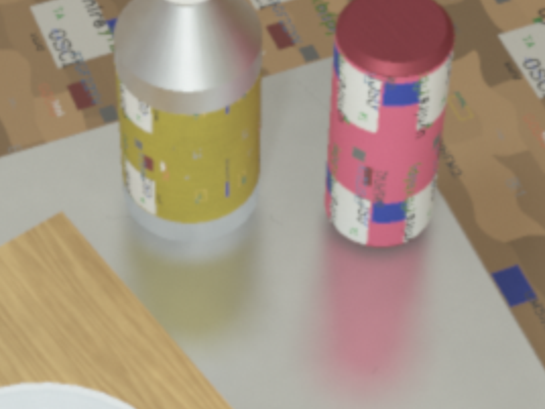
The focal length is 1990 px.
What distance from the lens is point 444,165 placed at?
1.90 m

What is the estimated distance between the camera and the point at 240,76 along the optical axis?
2.921 feet

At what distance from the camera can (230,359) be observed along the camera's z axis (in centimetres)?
93.2

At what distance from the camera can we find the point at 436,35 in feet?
2.88

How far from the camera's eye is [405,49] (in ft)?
2.86

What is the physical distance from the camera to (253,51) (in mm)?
894

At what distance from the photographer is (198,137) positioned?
2.982 feet

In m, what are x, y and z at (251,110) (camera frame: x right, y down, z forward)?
(-0.010, -0.043, 0.919)

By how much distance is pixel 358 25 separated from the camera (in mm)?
880

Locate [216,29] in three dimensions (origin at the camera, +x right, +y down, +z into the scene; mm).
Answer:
(-25, -77, 878)

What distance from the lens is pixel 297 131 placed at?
1.02 metres

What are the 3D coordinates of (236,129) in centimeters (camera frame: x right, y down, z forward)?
(-1.6, -3.5, 91.7)
